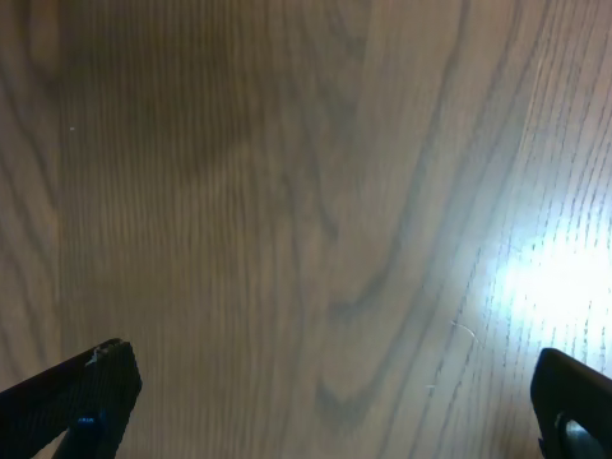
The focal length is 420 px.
i need the depth for the spot at pixel 311,216 -> 10.0 in
i need the depth for the spot at pixel 307,286 -> 10.4 in
i need the depth for the spot at pixel 38,218 -> 10.7 in
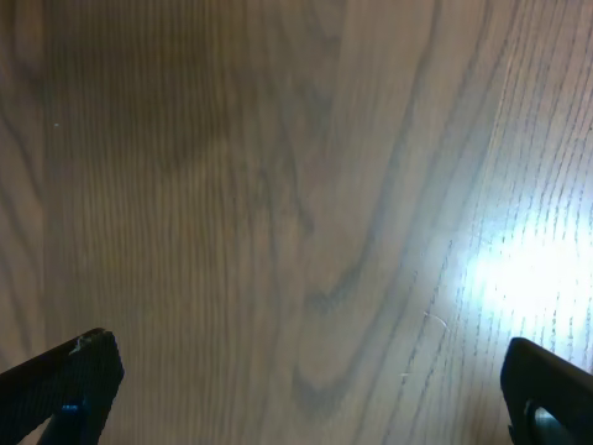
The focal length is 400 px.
i need the depth for the spot at pixel 135,110 -> 9.7 in
i need the depth for the spot at pixel 137,220 -> 10.3 in
i need the depth for the spot at pixel 378,420 -> 11.1 in
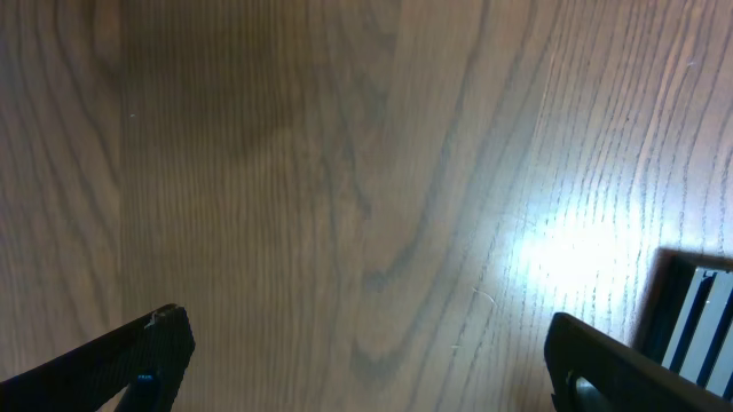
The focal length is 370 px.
i need the depth for the spot at pixel 404,287 -> 10.4 in
i need the depth for the spot at pixel 707,381 -> 10.0 in
i need the depth for the spot at pixel 359,303 -> 10.6 in
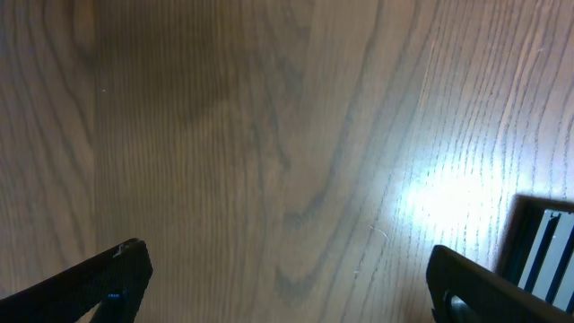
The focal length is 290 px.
i need the depth for the spot at pixel 136,37 -> 9.4 in
i need the depth for the spot at pixel 13,222 -> 11.1 in
i need the depth for the spot at pixel 68,17 -> 9.4 in
